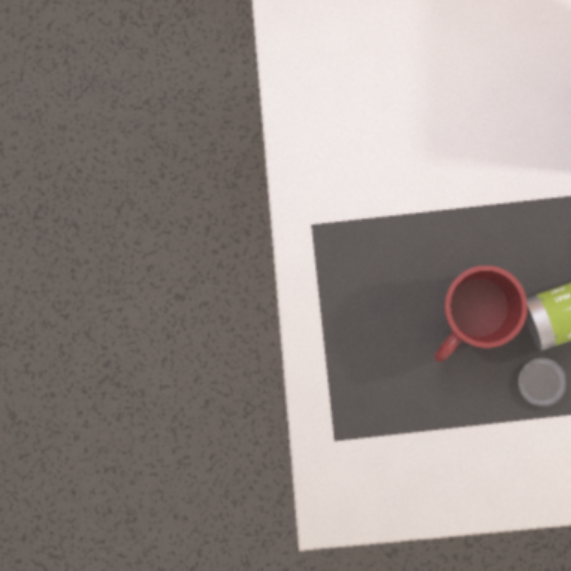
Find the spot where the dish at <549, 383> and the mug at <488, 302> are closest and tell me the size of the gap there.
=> 4.4 centimeters.
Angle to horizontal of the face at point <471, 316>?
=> 0°.
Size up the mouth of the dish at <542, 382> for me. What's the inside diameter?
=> 4.8 centimeters.
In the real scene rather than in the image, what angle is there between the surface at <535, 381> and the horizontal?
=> 0°.
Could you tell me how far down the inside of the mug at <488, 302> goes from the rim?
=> 7.4 centimeters.
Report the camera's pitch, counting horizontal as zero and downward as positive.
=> 85°.
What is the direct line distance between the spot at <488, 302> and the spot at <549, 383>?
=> 11.1 centimeters.
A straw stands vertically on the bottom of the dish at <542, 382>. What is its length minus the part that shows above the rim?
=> 0.7 centimeters.
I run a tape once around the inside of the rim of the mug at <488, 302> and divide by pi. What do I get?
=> 7.5 centimeters.
